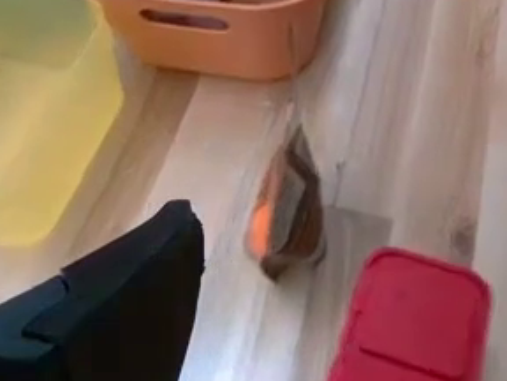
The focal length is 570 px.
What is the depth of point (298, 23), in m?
0.302
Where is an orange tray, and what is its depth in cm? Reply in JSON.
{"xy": [243, 52], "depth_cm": 31.7}
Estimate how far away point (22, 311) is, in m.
0.064
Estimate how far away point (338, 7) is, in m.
0.386
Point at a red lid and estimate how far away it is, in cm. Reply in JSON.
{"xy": [405, 378], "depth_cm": 18.9}
